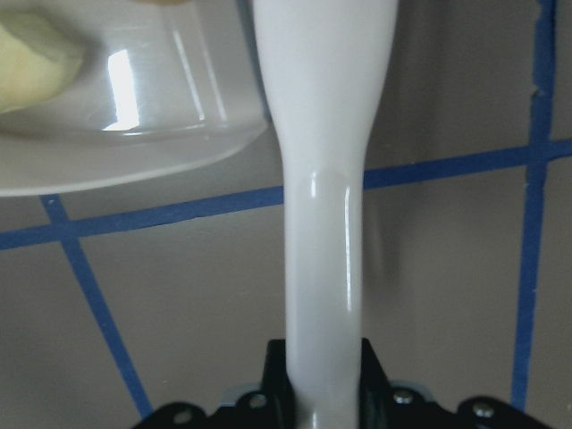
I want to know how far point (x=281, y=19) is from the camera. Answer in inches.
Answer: about 4.5 inches
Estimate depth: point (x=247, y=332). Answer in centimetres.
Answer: about 24.8 centimetres
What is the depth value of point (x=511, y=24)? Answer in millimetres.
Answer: about 176 millimetres
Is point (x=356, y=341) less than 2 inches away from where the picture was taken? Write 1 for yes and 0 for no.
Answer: 0
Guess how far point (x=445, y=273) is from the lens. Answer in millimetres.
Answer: about 229 millimetres
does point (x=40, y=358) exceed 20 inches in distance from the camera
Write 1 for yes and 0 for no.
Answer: 0
